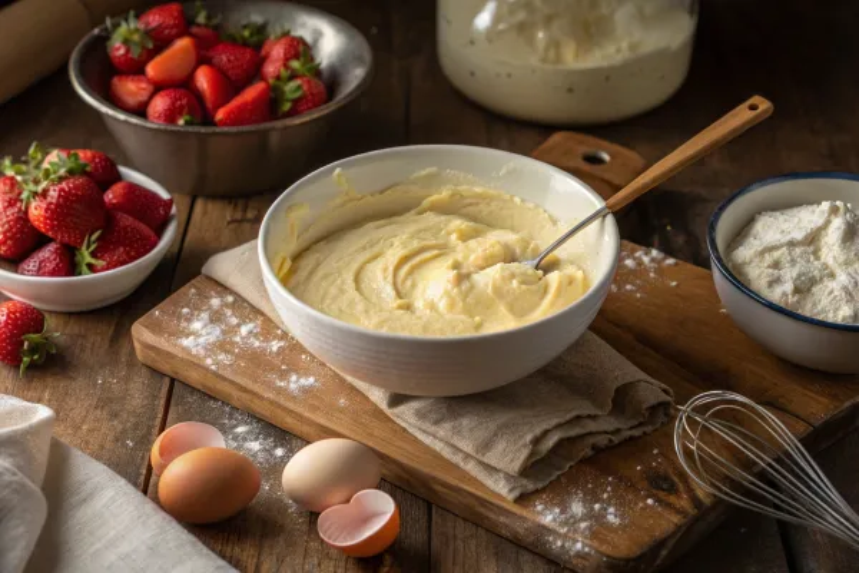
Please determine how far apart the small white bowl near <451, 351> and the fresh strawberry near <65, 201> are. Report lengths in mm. Just about 311 mm.
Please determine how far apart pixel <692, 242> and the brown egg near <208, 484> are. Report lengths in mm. Just about 461 mm.
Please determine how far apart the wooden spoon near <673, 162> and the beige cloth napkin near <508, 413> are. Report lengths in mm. Just about 187 mm.
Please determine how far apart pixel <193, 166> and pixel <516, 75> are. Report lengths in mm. Just about 267 mm.
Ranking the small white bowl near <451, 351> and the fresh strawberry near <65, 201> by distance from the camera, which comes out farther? The fresh strawberry.
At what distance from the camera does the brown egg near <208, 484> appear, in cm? I'd estimate 94.2 cm.
